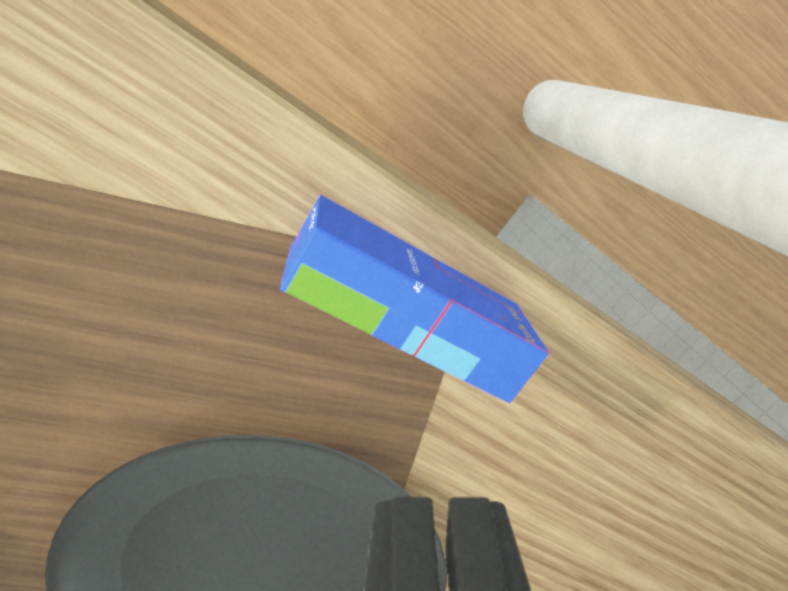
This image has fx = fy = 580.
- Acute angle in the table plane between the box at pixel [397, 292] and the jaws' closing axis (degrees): 31 degrees
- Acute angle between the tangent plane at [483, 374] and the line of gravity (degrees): 90 degrees
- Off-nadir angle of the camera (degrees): 24 degrees
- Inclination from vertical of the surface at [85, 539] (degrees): 72 degrees
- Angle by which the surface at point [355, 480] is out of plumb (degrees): 72 degrees
